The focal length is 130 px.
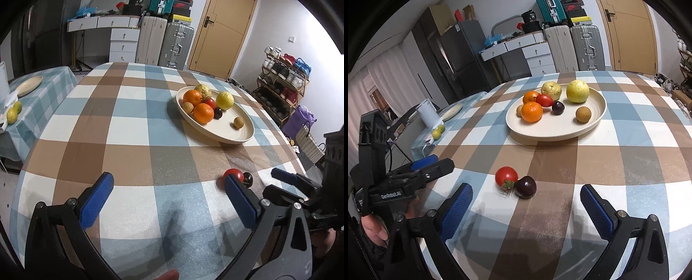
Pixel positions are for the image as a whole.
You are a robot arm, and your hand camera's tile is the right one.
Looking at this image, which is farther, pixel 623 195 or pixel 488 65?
pixel 488 65

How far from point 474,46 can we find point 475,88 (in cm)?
76.4

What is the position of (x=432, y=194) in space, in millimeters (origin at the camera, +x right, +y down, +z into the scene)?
(-191, 93, 209)

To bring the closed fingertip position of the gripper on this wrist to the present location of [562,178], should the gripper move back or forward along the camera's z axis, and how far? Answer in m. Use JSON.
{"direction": "forward", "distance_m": 0.029}

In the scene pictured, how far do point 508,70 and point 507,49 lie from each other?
67.5 centimetres

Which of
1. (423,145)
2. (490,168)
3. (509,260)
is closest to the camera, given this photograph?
(509,260)

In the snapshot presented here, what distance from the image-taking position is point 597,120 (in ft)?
0.548

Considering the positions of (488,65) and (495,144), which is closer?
(495,144)

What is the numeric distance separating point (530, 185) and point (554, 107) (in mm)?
162

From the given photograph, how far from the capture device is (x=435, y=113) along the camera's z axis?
0.891 meters

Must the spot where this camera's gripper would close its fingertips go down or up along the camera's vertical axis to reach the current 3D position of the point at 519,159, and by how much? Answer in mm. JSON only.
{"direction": "up", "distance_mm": 21}

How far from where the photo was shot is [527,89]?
0.417 meters

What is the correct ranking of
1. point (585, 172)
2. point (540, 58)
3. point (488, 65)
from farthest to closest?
point (488, 65) > point (540, 58) > point (585, 172)

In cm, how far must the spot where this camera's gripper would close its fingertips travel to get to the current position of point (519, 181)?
2.2

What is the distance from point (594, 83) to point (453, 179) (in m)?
0.431

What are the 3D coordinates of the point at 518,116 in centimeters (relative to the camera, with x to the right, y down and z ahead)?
(-1.7, -7.2, 28.2)

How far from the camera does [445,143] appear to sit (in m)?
0.341

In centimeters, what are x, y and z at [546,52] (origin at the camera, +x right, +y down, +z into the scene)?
(24.6, -120.3, 130.9)

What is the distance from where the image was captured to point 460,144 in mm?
301

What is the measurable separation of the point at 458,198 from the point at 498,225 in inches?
3.11

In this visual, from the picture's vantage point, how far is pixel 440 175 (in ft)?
0.435

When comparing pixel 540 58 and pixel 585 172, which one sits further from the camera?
pixel 540 58

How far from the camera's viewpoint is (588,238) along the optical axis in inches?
3.88

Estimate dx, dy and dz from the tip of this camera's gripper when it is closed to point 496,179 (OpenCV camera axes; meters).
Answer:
(-0.039, 0.003, 0.034)

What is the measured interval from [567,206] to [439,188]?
0.237m

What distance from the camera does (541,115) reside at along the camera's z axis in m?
0.244

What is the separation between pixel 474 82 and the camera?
6.266ft
